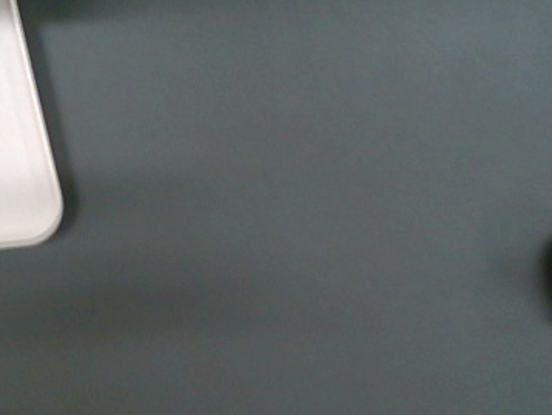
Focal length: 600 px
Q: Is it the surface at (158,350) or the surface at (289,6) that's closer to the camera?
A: surface at (289,6)
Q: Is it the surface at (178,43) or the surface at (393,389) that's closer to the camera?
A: surface at (178,43)
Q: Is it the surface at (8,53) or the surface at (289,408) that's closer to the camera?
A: surface at (8,53)
